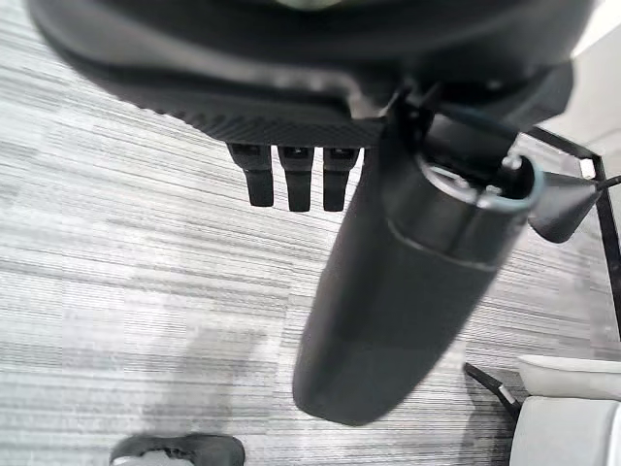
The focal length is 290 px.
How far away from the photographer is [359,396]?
3.56 inches

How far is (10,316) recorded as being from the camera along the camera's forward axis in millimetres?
445

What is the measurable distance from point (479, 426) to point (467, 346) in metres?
0.170

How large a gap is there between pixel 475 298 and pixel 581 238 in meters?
1.153

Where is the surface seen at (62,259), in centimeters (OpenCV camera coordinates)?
(-43.5, 2.6, 48.8)

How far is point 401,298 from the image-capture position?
6.1 centimetres

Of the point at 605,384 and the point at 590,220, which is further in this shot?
the point at 590,220

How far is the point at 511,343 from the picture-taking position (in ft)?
2.423

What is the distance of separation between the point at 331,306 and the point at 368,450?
24.59 inches

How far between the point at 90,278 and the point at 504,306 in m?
0.904

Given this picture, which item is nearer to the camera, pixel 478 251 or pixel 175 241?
pixel 478 251

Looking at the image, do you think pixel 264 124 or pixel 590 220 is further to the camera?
pixel 590 220

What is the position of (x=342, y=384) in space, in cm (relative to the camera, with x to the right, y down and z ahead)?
(0.5, 4.1, 8.6)

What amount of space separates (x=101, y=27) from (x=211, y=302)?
545 millimetres

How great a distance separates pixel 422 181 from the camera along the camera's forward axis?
4.9 centimetres

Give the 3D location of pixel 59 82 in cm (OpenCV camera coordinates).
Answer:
(-51.0, -31.2, 56.1)

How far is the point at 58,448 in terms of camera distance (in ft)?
1.388

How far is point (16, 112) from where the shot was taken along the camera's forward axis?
524 millimetres

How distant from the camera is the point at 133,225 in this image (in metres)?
0.535

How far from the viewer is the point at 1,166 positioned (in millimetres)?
495

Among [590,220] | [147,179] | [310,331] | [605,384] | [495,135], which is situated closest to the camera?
[495,135]

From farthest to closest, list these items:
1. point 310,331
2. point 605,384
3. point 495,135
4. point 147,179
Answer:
point 147,179 → point 605,384 → point 310,331 → point 495,135

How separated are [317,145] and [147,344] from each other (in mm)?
550
